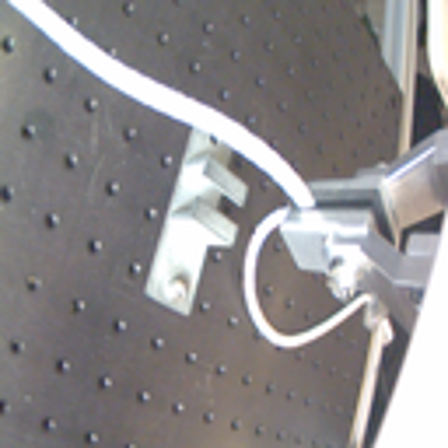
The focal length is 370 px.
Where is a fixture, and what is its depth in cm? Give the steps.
Pixel: (194, 229)
Edge pixels: (169, 216), (236, 236)
Apparent size = sqrt((236 - 169)**2 + (236 - 216)**2) = 70 px
Actual size ~ 3.8 cm
Distance = focal length * actual size / apparent size = 370 * 3.8 / 70 = 20.1 cm
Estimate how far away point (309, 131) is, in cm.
29.2
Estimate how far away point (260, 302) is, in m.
0.259
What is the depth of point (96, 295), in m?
0.187
